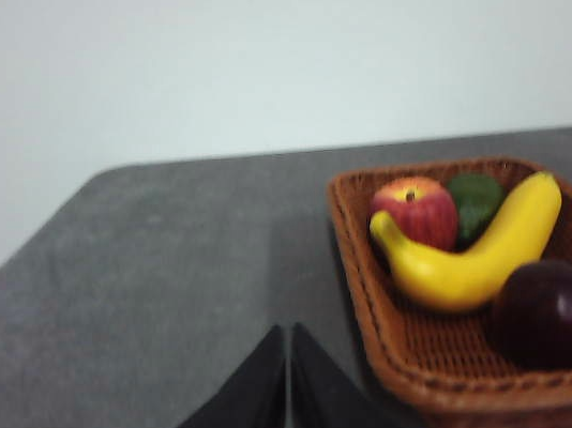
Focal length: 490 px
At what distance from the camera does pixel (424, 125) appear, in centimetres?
Pixel (424, 125) sits about 71.8 centimetres away.
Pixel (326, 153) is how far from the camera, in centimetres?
70.4 centimetres from the camera.
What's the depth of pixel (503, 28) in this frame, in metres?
The depth is 0.663 metres.
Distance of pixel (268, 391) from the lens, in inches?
I'd estimate 3.5 inches.
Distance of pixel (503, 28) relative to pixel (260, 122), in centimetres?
approx 35.4 centimetres
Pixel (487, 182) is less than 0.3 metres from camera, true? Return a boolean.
false
